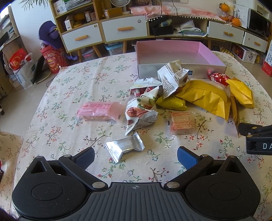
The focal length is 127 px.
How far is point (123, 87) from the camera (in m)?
0.322
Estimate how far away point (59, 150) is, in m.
0.227
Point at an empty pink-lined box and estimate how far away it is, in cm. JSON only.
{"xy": [172, 52], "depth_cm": 42.0}
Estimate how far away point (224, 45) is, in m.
1.109
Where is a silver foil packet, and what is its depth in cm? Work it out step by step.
Pixel: (125, 147)
Edge pixels: (109, 154), (140, 138)
Apparent span = √((140 - 109)² + (154 - 138)²) = 35 px
Physical span ≈ 5.9 cm
Depth = focal length × physical span / apparent span = 127 × 5.9 / 35 = 21.4 cm
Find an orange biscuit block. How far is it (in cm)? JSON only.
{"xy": [182, 122], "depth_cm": 20.5}
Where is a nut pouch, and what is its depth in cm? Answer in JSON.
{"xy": [140, 112], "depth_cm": 20.4}
